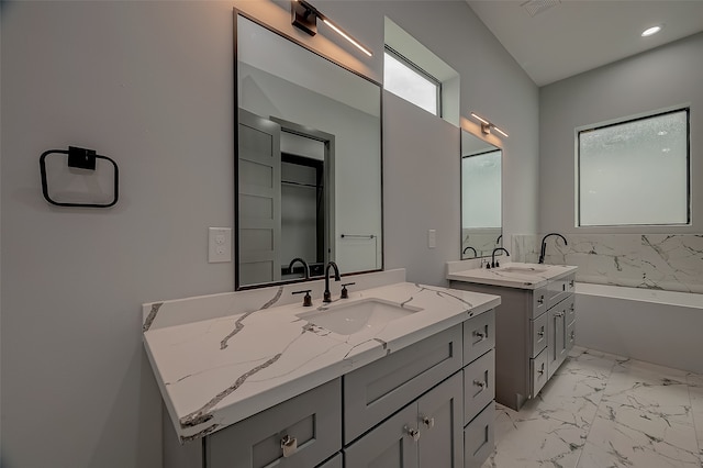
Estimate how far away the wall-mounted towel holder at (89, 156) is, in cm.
74.7
